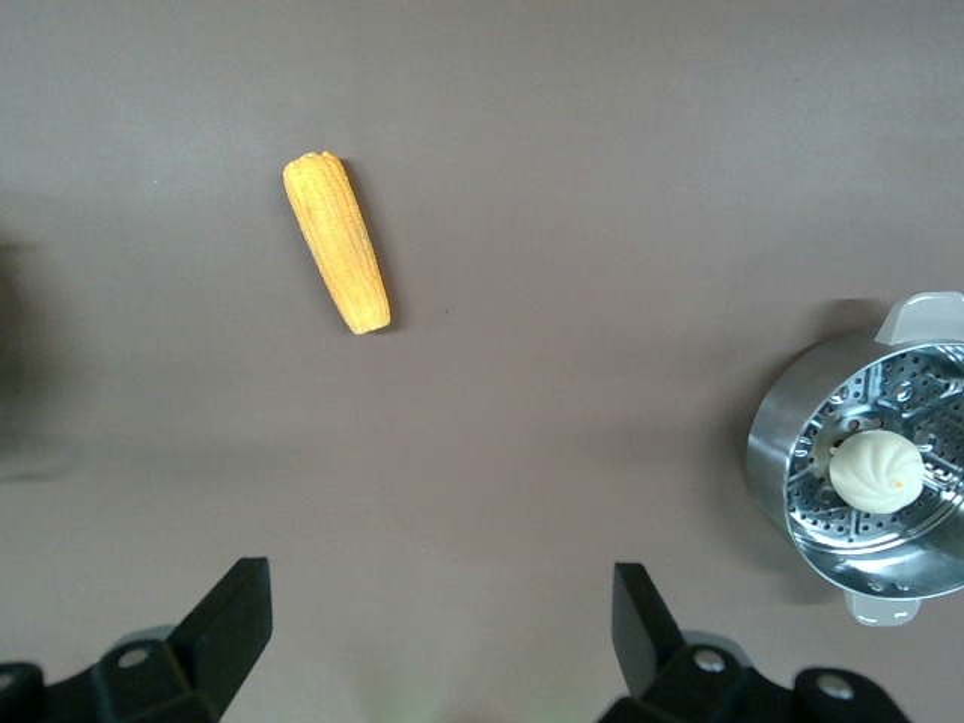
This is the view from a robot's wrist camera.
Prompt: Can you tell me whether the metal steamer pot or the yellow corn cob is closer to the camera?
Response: The yellow corn cob

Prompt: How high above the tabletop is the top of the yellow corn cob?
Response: 4.4 centimeters

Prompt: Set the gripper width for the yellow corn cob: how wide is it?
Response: 4.7 centimeters

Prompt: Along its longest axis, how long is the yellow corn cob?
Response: 15.2 centimeters

